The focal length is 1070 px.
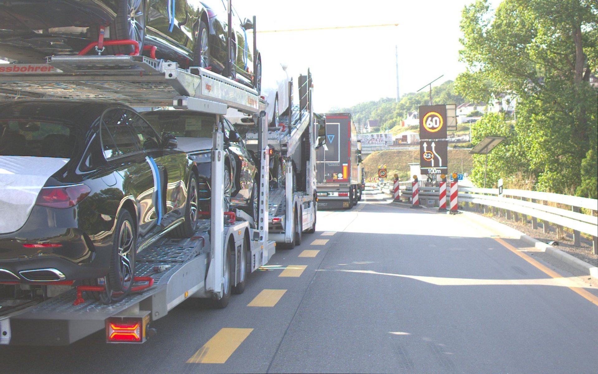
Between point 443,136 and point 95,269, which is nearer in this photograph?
point 95,269

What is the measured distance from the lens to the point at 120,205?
25.5 feet

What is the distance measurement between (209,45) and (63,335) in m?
5.01

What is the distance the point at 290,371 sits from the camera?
7.97m

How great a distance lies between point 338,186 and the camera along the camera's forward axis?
1747 inches

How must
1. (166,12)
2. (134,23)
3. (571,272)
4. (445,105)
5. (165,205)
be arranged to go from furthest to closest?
(445,105) > (571,272) > (165,205) > (166,12) > (134,23)

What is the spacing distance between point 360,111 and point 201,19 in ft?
110

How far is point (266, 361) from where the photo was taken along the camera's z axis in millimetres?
8441

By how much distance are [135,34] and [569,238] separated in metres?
16.2

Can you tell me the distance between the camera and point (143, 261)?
971 cm

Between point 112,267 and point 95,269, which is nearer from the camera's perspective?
point 95,269

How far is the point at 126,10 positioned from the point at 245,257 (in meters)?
4.90

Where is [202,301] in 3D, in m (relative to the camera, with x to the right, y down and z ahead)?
(-0.92, 1.15, 10.47)

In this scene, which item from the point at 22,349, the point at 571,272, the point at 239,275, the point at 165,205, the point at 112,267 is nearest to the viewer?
the point at 22,349

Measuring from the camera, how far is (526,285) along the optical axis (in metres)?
13.8

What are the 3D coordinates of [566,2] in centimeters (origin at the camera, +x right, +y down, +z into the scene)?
(1987, -1321, 7878)

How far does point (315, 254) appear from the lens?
1906 cm

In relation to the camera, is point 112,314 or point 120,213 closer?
point 112,314

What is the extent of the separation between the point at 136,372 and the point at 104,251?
1144mm

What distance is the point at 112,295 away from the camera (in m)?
7.47

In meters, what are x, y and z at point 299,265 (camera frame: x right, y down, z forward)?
(0.04, 1.27, 16.61)

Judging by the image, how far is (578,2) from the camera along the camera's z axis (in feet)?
259

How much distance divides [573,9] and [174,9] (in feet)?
242
